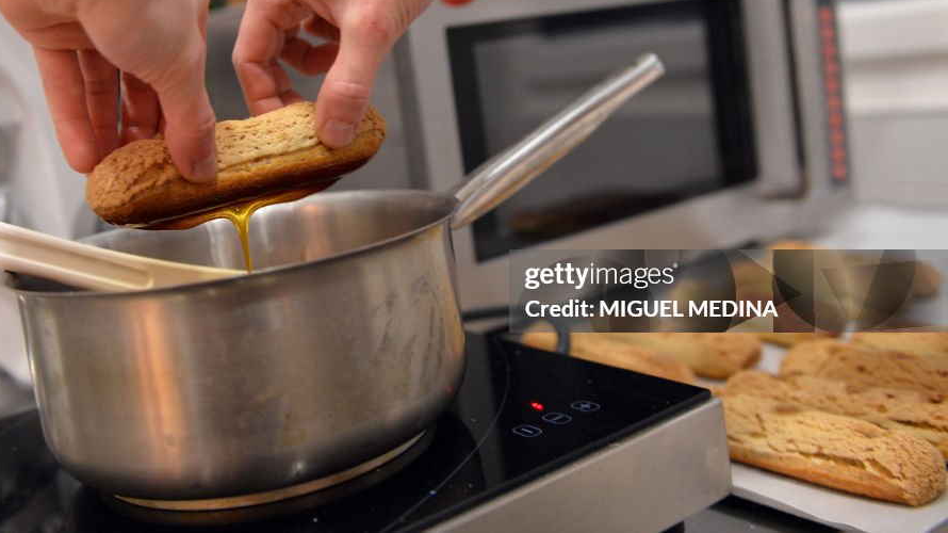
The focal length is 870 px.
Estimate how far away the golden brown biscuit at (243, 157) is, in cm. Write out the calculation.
Endpoints: (86, 197), (385, 127)
Real span ≈ 18.4 cm
Span in the image = √((385 - 86)² + (197 - 127)²) = 307 px
Depth = focal length · real span / span in the image = 870 · 18.4 / 307 = 52.1 cm
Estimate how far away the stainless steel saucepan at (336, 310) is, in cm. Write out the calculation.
Endpoints: (5, 286), (662, 71)
Real span ≈ 34.4 cm
Span in the image = √((662 - 5)² + (286 - 71)²) = 691 px
Depth = focal length · real span / span in the image = 870 · 34.4 / 691 = 43.3 cm
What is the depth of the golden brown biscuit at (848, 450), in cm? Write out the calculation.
Endpoints: (725, 427), (947, 475)
Real span ≈ 14.1 cm
Span in the image = √((947 - 725)² + (475 - 427)²) = 227 px
Depth = focal length · real span / span in the image = 870 · 14.1 / 227 = 54.0 cm
